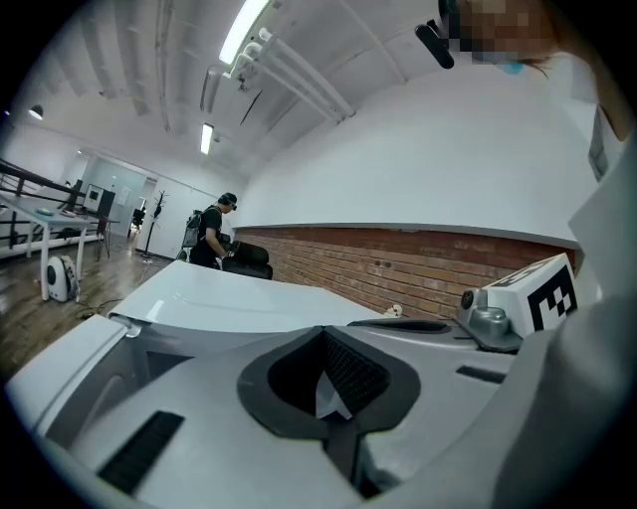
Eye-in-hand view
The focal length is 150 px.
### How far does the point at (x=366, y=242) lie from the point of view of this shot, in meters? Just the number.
1.04

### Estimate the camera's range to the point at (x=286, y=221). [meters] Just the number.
1.68

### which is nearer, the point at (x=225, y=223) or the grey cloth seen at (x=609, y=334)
not in view

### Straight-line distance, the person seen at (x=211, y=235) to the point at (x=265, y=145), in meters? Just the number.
2.34

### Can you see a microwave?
no

